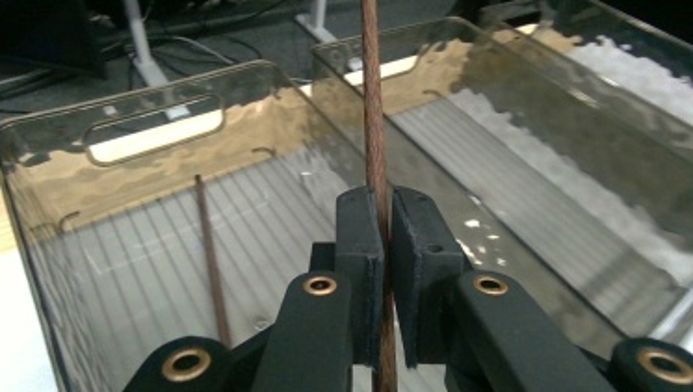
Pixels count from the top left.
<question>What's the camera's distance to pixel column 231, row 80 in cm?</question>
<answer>25.5 cm</answer>
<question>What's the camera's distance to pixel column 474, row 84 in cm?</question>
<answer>37.0 cm</answer>
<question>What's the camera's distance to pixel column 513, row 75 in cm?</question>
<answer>33.1 cm</answer>
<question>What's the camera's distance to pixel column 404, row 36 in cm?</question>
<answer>33.2 cm</answer>
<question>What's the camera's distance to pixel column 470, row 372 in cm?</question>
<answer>6.9 cm</answer>
